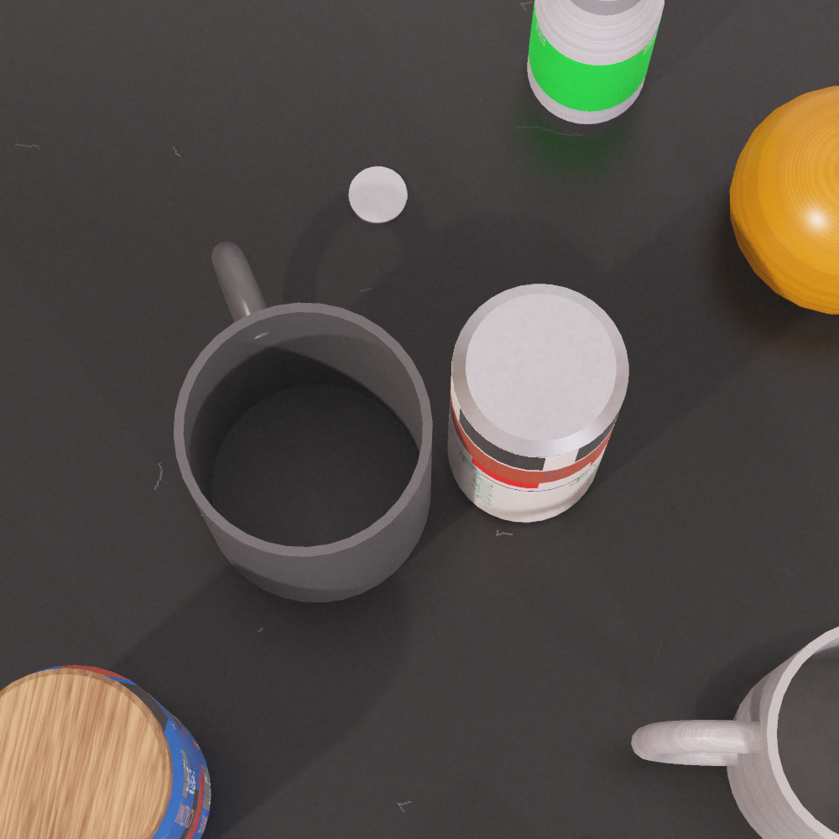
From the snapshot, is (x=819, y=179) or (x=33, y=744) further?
(x=819, y=179)

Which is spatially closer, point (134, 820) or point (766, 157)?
point (134, 820)

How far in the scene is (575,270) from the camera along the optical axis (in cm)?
91.4

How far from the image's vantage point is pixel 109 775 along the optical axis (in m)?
0.754

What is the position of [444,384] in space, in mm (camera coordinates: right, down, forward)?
(9, -12, 906)

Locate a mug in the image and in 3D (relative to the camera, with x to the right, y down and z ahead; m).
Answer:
[304,443], at (-0.040, 0.008, 0.898)

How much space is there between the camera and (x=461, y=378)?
771 mm

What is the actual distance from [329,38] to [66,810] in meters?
0.316

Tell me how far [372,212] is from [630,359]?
105 millimetres

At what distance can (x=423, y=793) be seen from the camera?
87.9cm

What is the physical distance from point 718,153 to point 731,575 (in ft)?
0.496

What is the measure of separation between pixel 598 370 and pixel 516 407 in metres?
0.027

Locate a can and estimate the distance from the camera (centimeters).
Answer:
(534, 400), 76.8 centimeters

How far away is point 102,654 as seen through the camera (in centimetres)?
88.8

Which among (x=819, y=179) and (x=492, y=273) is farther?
(x=492, y=273)

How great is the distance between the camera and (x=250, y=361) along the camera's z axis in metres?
0.840

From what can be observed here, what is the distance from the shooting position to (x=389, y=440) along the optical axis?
35.36 inches

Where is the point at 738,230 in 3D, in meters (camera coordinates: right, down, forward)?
(0.108, -0.064, 0.876)

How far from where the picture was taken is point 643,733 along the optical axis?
811 mm
